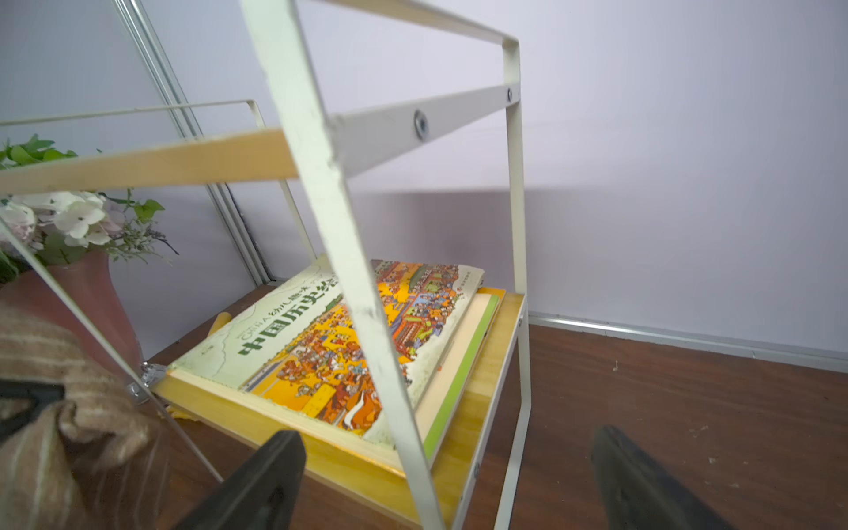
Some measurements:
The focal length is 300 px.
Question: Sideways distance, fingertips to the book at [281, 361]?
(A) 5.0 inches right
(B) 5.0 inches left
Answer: B

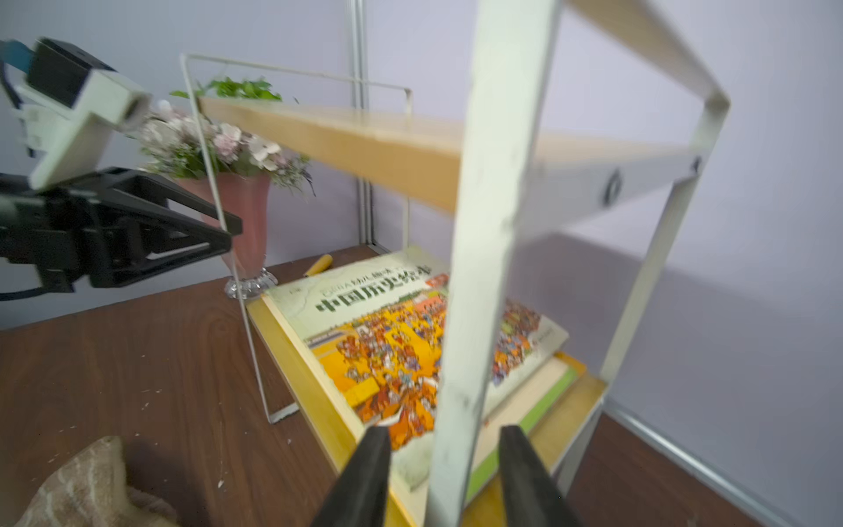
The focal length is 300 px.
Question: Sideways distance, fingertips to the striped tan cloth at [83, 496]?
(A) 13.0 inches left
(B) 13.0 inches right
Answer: A

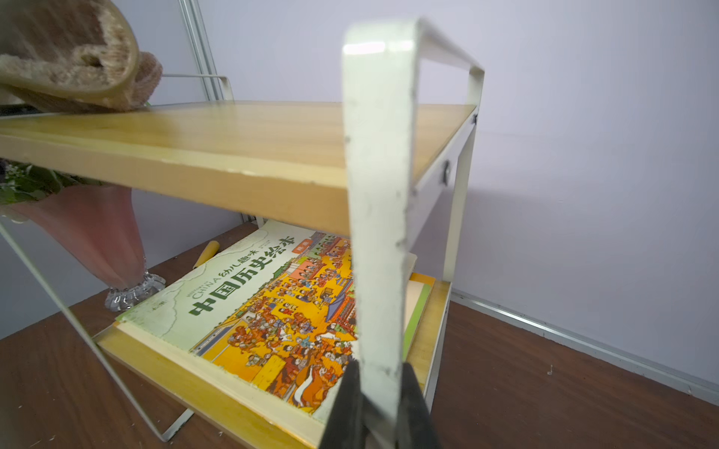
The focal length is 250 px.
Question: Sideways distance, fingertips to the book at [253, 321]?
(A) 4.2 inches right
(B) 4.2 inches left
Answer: B

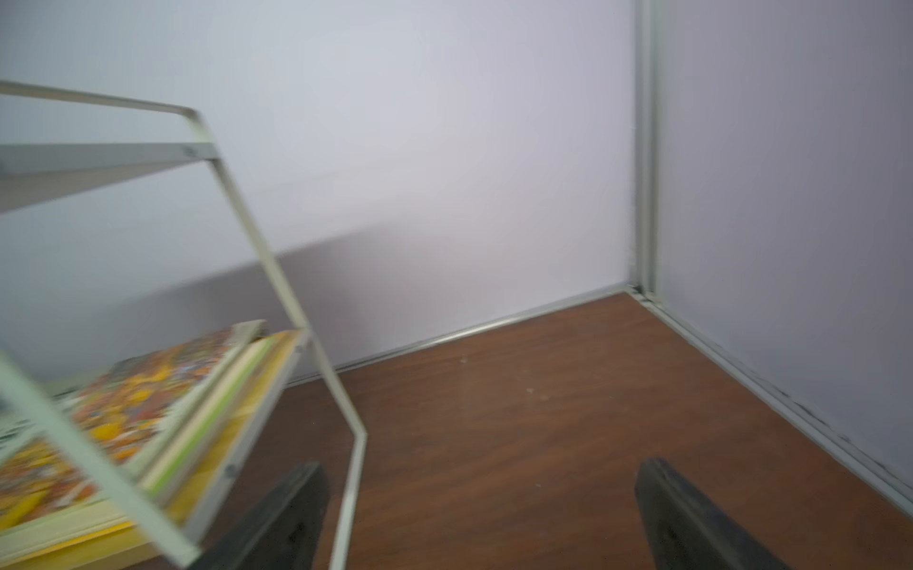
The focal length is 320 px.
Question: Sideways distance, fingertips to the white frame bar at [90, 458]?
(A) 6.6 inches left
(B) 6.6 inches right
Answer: A

